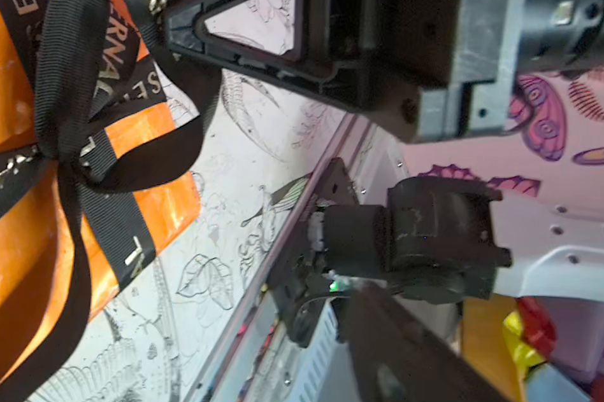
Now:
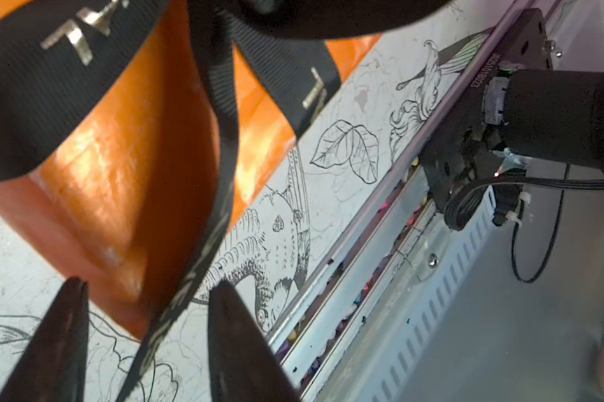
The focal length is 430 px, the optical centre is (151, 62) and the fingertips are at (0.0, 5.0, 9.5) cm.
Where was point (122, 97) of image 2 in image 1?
[2, 230]
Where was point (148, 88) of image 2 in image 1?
[19, 228]
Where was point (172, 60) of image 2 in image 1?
[39, 214]
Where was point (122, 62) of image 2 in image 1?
[7, 207]
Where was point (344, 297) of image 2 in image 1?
out of view
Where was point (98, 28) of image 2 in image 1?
out of view
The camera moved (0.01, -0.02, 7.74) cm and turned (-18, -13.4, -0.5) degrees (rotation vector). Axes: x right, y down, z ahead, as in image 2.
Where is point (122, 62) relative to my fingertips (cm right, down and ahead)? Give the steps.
In image 1: (7, 207)
Lens distortion: small
With the camera's turn undone = (7, 207) rotated by (18, 13.4, 0.5) degrees = (117, 62)
Shift in x = 117 − 122 = -5 px, too small to triangulate
Depth ≈ 8.8 cm
Right of the camera = (x − centre x) × depth / focal length = (122 − 151) × 8.8 / 430 = -0.6 cm
Down from the camera = (y − centre y) × depth / focal length = (62 − 62) × 8.8 / 430 = 0.0 cm
From the fingertips = (right, down, depth) − fingertips = (-0.6, 0.0, 8.8) − (0.0, 5.0, 9.5) = (-0.6, -5.0, -0.7) cm
Is that point where the fingertips would close? no
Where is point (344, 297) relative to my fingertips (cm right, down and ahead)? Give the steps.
In image 1: out of view, so can't triangulate
Depth ≈ 26.5 cm
Right of the camera ≈ 12.0 cm
Down from the camera ≈ 13.7 cm
From the fingertips = (right, down, depth) − fingertips = (12.0, 13.7, 26.5) − (0.0, 5.0, 9.5) = (12.0, 8.7, 17.0) cm
Is that point where the fingertips would close? no
